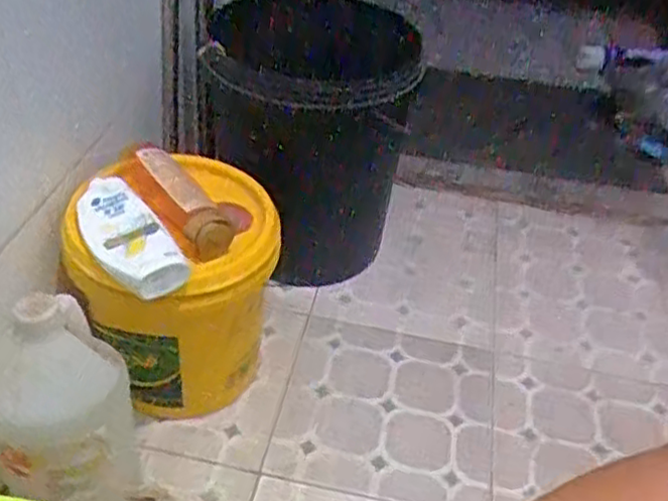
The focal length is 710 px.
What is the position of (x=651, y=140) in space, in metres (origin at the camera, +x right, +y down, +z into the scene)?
(0.695, -0.241, 1.547)

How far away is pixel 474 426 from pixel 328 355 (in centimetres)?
23.6

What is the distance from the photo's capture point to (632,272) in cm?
124.2

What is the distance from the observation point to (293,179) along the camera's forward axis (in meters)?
1.174

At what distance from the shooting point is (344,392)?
102.1 cm

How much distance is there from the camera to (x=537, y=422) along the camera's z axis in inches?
39.98

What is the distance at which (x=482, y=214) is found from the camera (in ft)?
4.422

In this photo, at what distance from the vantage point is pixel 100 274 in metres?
0.764

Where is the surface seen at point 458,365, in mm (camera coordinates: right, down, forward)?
(193, 177, 1089)

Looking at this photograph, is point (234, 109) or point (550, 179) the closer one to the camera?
point (234, 109)

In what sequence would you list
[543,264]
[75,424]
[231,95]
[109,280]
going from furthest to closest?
[543,264] → [231,95] → [75,424] → [109,280]

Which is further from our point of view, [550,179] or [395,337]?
[550,179]

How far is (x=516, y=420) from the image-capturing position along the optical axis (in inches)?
40.10

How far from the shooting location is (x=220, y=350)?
881 millimetres

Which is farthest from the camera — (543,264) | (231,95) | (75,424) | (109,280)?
(543,264)

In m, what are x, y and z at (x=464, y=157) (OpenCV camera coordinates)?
(0.266, -0.188, 1.435)

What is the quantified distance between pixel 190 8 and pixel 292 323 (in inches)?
20.11

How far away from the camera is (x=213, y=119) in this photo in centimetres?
117.6

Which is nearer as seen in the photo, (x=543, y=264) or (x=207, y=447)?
(x=207, y=447)

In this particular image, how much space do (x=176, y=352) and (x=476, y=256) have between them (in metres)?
0.602

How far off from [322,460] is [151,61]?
0.666m

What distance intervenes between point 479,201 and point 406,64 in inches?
15.07

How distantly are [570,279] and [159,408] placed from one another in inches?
28.84
